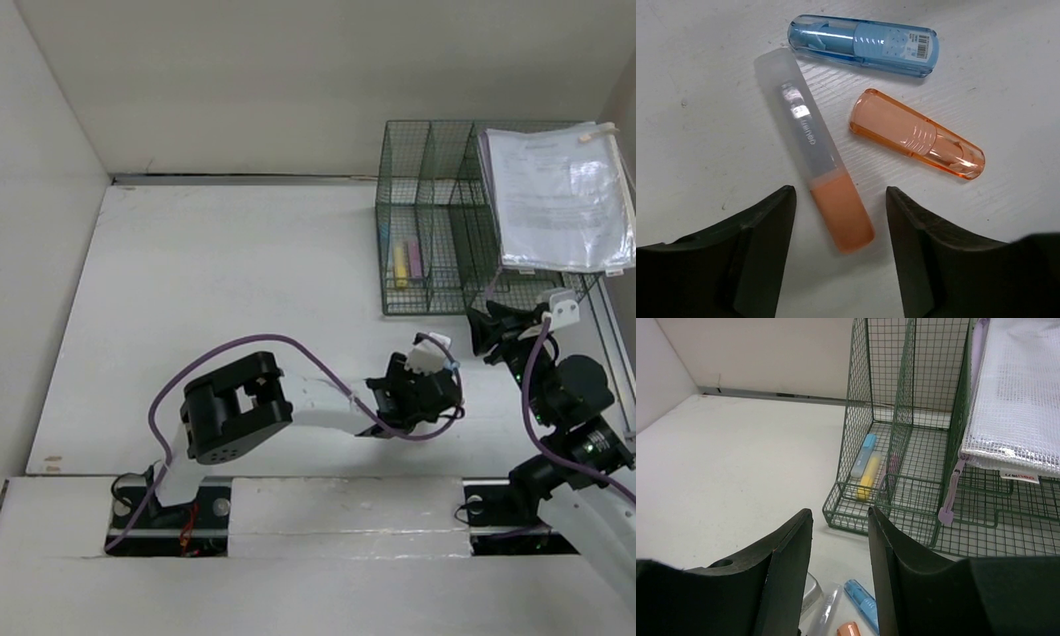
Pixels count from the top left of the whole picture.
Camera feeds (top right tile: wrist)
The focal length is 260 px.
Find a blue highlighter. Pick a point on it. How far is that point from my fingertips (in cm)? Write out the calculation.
Where the fingertips would meet: at (839, 191), depth ≈ 14.9 cm
Blue highlighter: at (865, 45), depth ≈ 14.2 cm
Forward = object depth − fingertip depth = 14.2 − 14.9 = -0.7 cm
Right of the fingertips ≈ 1.4 cm
Down from the fingertips ≈ -8.1 cm
Total distance = √(forward² + right² + down²) = √((-0.7)² + 1.4² + (-8.1)²) = 8.2 cm
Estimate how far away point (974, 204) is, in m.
0.163
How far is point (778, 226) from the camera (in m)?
0.116
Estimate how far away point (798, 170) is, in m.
0.153
